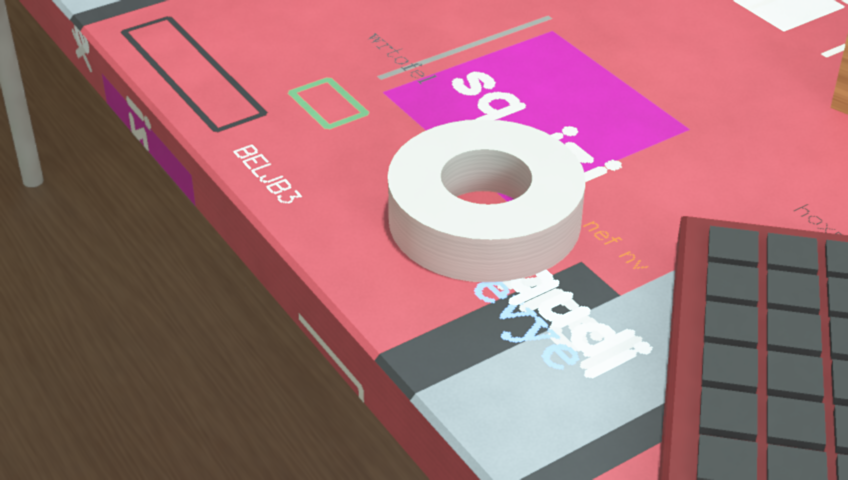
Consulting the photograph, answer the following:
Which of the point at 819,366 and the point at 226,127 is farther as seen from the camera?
the point at 226,127

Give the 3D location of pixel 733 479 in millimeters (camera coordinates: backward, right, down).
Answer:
(-377, 85, 65)

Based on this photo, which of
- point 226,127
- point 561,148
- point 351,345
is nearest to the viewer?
point 351,345

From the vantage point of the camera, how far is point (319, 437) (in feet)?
5.290

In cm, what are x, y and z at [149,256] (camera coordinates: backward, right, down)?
(-186.1, -37.1, 2.2)

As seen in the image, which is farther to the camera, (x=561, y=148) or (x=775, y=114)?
(x=775, y=114)

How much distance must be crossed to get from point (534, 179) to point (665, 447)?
12.1 cm

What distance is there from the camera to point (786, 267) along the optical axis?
44.6 cm

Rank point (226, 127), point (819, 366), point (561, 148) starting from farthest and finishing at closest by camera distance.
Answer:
1. point (226, 127)
2. point (561, 148)
3. point (819, 366)

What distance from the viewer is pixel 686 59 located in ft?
1.875

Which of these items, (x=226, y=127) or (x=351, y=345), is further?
(x=226, y=127)

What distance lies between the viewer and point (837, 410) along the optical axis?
1.301 feet

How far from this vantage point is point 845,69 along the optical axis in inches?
20.92

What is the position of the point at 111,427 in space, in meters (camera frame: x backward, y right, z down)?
(-1.623, -0.368, 0.221)

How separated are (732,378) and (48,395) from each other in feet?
4.518

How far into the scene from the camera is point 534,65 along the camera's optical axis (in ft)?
1.862

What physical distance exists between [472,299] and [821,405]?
0.119 meters

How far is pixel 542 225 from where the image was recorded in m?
0.457

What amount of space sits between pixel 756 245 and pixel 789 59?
148 mm

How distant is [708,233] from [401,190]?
0.105m

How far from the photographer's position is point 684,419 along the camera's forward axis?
39.8cm

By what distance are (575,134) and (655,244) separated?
69mm

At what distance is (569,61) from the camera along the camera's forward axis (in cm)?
57.0
